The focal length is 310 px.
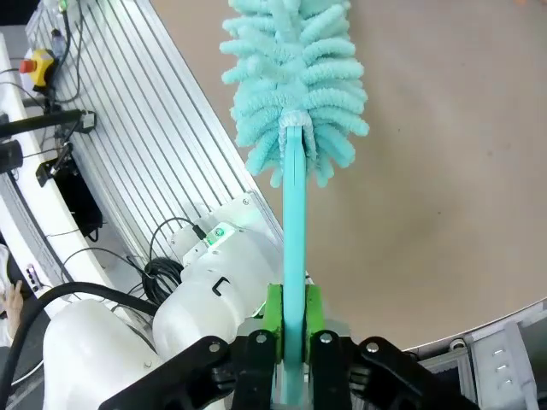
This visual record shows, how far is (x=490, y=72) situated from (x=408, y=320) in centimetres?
32.4

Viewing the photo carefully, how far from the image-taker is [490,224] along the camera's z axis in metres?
0.29

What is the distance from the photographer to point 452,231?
0.31 m

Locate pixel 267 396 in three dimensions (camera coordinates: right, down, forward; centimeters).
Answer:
(0.0, 5.0, 7.5)

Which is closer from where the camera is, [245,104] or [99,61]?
[245,104]

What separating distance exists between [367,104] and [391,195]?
0.337 ft

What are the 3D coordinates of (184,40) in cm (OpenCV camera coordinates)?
(-10.8, -22.7, 35.8)

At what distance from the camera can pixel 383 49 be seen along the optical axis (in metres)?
0.27

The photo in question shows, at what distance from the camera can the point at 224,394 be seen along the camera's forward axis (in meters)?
0.10

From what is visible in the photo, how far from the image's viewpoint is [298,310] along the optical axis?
0.12 metres

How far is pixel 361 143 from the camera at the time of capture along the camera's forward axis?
0.32m

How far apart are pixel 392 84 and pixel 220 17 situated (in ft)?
0.71

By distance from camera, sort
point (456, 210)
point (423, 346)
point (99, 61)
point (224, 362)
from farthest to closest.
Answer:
point (99, 61) → point (423, 346) → point (456, 210) → point (224, 362)

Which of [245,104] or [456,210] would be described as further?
[456,210]

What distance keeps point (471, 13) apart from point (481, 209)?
21.0 cm

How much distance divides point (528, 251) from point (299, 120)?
0.34 m

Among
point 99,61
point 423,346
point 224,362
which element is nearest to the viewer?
point 224,362

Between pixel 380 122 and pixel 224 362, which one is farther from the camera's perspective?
pixel 380 122

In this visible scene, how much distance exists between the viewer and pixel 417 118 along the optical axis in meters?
0.28

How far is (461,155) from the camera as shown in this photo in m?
0.28

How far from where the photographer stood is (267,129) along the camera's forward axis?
0.14 m

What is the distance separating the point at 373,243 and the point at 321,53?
0.28m

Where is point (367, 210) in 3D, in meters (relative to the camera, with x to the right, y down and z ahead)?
(0.117, -0.003, 0.348)
